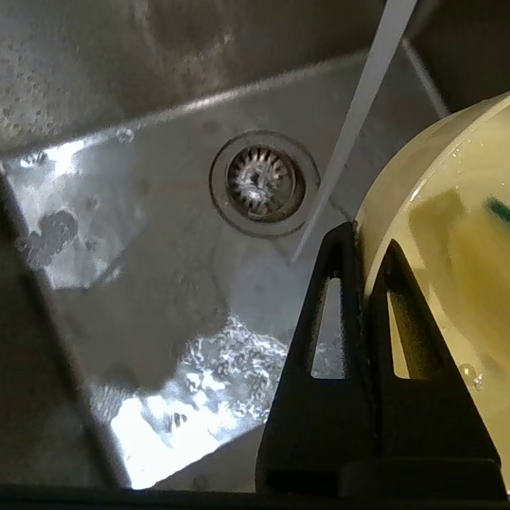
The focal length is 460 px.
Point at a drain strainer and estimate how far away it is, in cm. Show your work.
Pixel: (263, 176)
Opposite edges: (242, 231), (281, 135)
Size in pixels = sqrt((281 - 242)**2 + (231 - 135)**2) = 104 px
Actual size ~ 11.3 cm
Distance from the camera = focal length * actual size / size in pixels = 460 * 11.3 / 104 = 50.0 cm
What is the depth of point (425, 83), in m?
0.540
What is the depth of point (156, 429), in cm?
40.3
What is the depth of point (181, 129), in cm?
46.3
